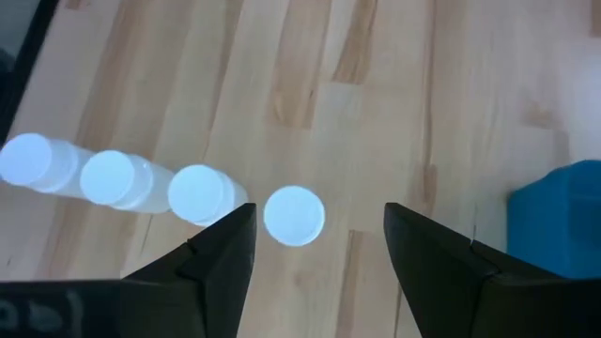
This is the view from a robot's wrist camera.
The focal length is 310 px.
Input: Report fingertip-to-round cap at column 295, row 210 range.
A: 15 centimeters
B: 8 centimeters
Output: B: 8 centimeters
